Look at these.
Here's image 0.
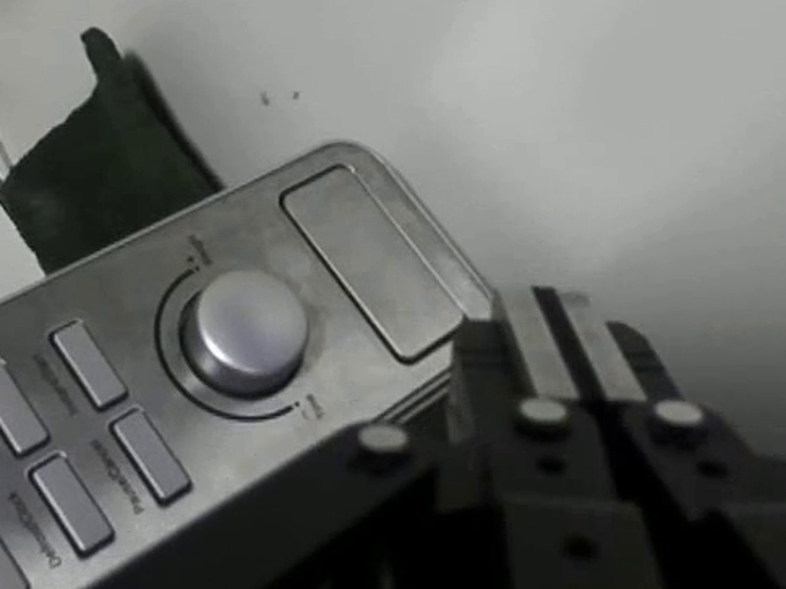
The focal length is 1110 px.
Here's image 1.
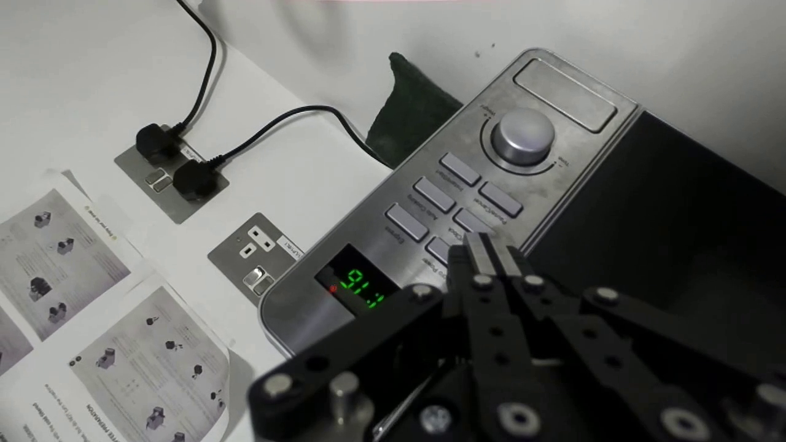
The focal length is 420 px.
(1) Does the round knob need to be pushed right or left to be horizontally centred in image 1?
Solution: left
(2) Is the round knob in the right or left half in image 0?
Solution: left
